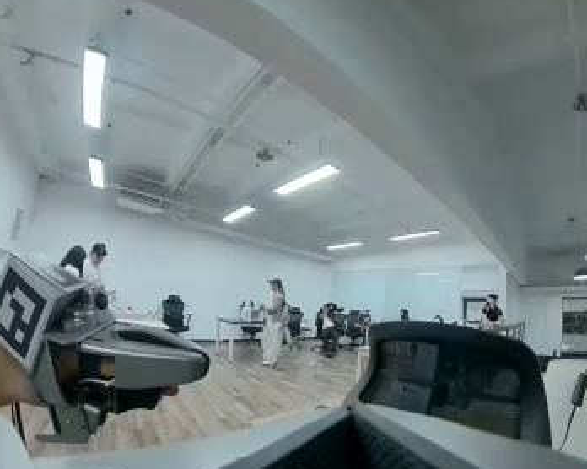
What's the camera's distance to the spot at 528,179?
Answer:
It's 3.03 m away.
How far back from the lens is the spot at 393,85?
Answer:
About 1.30 m.
in the picture how much farther away the spot at 248,183 is than the spot at 506,156
Answer:
The spot at 248,183 sits 2.48 m further back.
